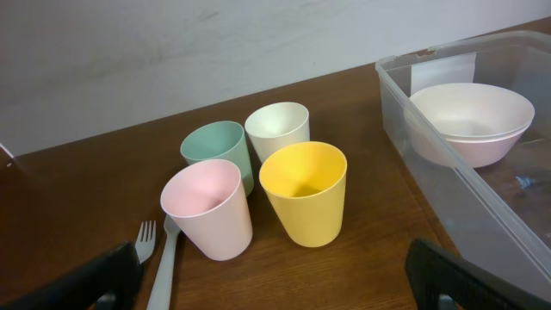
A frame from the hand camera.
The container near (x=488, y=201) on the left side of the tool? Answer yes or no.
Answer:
no
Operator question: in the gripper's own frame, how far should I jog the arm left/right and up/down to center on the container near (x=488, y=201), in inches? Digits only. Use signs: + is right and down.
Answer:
(5.2, 1.2)
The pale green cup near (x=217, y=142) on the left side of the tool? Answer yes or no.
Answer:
yes
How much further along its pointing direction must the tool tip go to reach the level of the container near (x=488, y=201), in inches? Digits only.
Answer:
2.9
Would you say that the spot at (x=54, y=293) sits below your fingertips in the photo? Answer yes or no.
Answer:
yes
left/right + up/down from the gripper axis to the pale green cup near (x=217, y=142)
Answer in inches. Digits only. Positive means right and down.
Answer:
(-3.1, 2.9)
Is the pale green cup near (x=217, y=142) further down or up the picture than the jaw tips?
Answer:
up
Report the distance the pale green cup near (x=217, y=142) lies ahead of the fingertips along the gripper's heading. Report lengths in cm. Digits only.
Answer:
26.6
